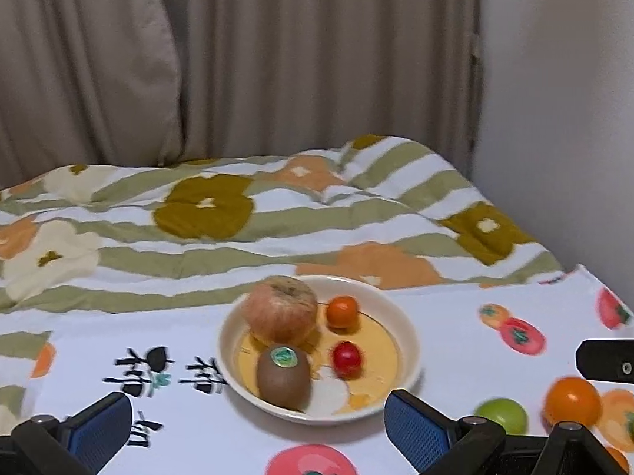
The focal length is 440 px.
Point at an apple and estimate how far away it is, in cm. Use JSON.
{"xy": [281, 309], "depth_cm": 39.1}
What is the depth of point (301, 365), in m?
0.364
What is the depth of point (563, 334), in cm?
42.7
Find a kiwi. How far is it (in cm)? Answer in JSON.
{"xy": [285, 378], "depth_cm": 35.5}
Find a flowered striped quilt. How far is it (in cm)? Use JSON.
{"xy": [172, 237], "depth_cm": 99.0}
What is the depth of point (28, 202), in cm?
123.8
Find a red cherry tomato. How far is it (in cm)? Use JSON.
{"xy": [348, 359], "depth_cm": 38.7}
